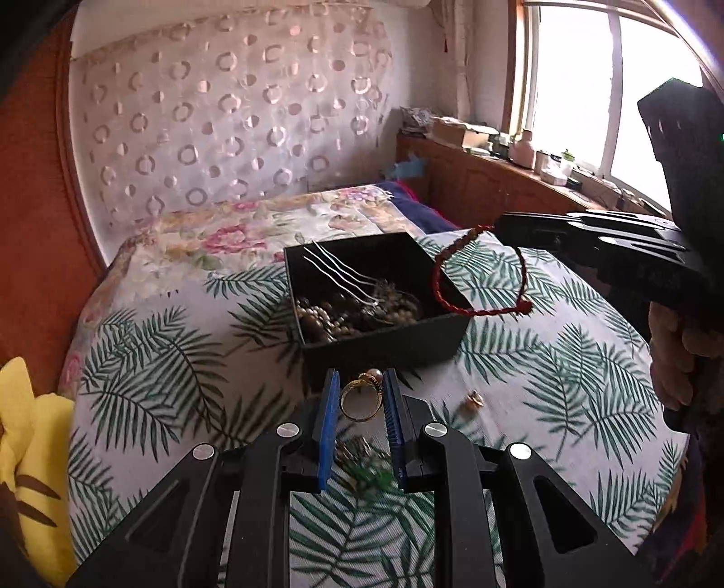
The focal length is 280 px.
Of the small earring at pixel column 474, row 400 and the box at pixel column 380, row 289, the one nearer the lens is the small earring.
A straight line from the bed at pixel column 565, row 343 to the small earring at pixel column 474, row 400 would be 15 cm long.
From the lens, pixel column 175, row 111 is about 114 cm away.
